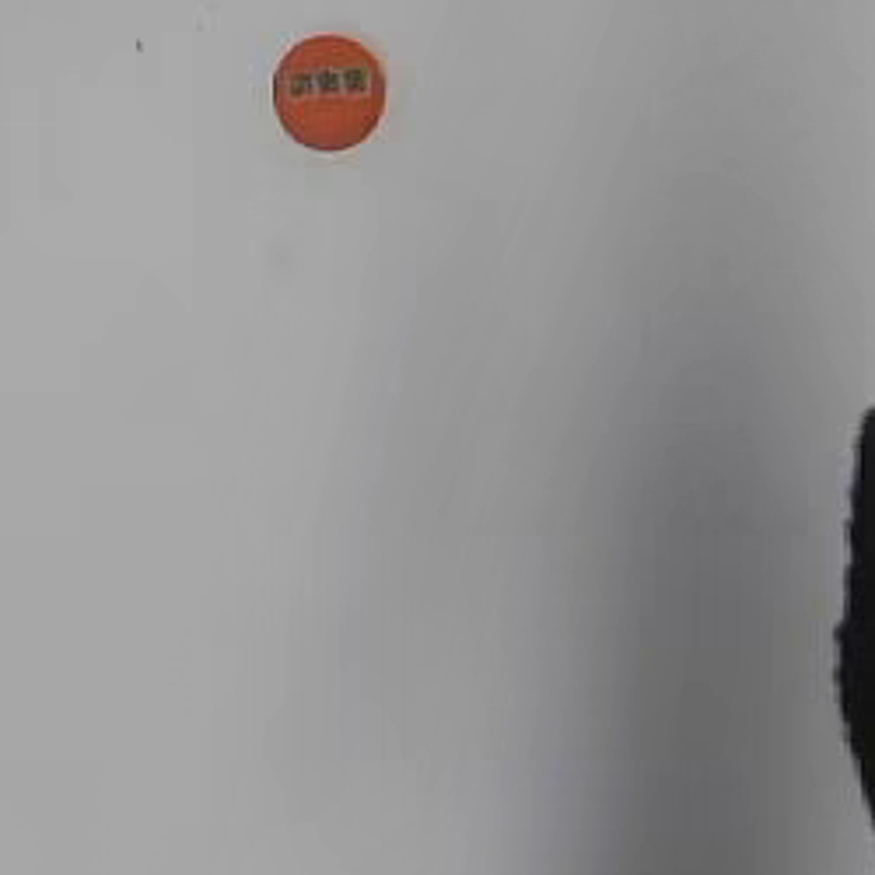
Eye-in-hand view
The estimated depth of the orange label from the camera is 46 centimeters.
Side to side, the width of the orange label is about 3 centimeters.
